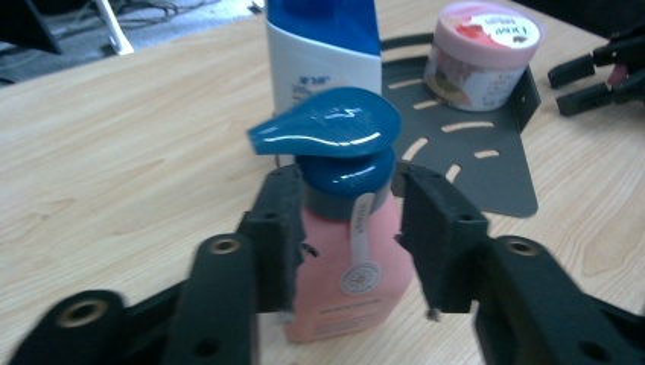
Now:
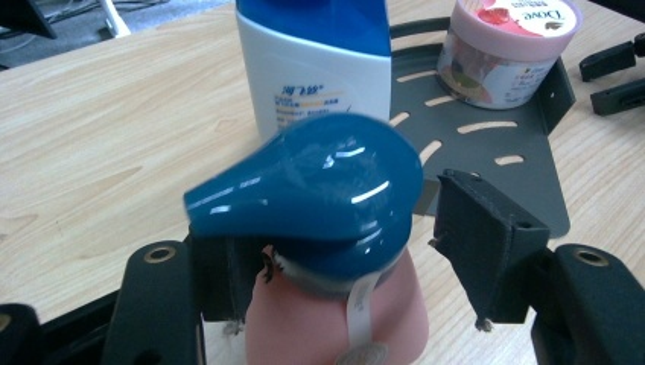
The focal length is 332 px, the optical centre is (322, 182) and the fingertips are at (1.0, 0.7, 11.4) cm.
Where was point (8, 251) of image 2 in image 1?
[50, 229]
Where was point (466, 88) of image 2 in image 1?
[448, 94]
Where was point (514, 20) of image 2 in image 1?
[487, 34]
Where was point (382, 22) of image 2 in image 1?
[374, 28]
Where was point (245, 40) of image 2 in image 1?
[272, 41]
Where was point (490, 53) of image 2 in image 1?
[467, 63]
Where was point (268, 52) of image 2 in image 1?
[290, 51]
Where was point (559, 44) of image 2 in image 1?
[525, 55]
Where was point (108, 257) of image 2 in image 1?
[138, 234]
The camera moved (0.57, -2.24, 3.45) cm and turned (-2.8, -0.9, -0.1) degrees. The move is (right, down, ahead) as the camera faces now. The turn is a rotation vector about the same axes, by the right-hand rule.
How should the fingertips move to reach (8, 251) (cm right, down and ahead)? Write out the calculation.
Match in image 1: (50, 229)
Lens distortion: small
Corrected for the turn = (50, 229) rotated by (2.8, 0.9, 0.1) degrees = (60, 212)
Parallax in x = 60 - 8 = 52 px
Pixels from centre = 60 - 322 = -262 px
Depth = (focal length · move right - pixels from centre · move ahead) / parallax = (332 · 0.57 - (-262) · 3.45) / 52 = (189.24 - (-903.9)) / 52 = 1093.14 / 52 = 21.0 cm
Right of the camera ≈ -20.1 cm
Down from the camera ≈ 4.4 cm
Offset = (right, down, depth) - fingertips = (-20.1, 4.4, 21.0) - (1.0, 0.7, 11.4) = (-21.1, 3.7, 9.6) cm
Between the fingers? no
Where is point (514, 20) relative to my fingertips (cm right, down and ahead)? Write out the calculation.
Match in image 1: (487, 34)
Lens distortion: small
Corrected for the turn = (487, 34) rotated by (2.8, 0.9, 0.1) degrees = (498, 13)
Parallax in x = 498 - 514 = -16 px
Pixels from centre = 498 - 322 = 176 px
Depth = (focal length · move right - pixels from centre · move ahead) / parallax = (332 · 0.57 - 176 · 3.45) / (-16) = (189.24 - 607.2) / (-16) = -417.96 / (-16) = 26.1 cm
Right of the camera ≈ 15.3 cm
Down from the camera ≈ -13.0 cm
Offset = (right, down, depth) - fingertips = (15.3, -13.0, 26.1) - (1.0, 0.7, 11.4) = (14.3, -13.7, 14.7) cm
Between the fingers? no
